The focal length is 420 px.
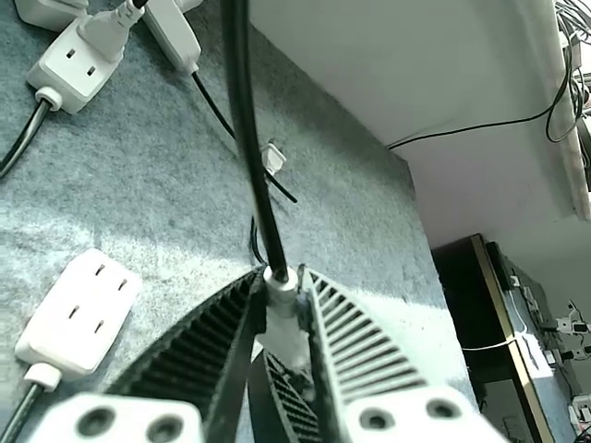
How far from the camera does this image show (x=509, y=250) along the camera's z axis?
1291 mm

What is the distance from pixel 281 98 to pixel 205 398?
1.287ft

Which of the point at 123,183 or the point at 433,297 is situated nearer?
the point at 123,183

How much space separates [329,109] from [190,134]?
0.28m

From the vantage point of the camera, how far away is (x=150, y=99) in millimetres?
279

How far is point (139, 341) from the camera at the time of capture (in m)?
0.20

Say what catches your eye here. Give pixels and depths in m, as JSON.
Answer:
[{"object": "white outlet socket", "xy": [78, 309], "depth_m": 0.169}, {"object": "two-prong plug", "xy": [283, 325], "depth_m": 0.123}]

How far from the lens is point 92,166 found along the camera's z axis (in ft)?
0.73

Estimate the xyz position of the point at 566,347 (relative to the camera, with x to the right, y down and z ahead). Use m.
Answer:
(0.886, 0.413, 1.368)

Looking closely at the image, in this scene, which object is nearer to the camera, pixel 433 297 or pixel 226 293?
pixel 226 293

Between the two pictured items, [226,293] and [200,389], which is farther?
[226,293]

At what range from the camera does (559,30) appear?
524 millimetres

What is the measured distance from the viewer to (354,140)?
564 mm

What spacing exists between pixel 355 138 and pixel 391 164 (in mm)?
115

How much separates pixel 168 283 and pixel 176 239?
29 millimetres

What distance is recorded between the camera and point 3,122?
194mm

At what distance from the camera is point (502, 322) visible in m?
1.02

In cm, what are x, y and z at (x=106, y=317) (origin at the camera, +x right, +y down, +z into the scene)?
(-8.0, 4.0, 17.6)
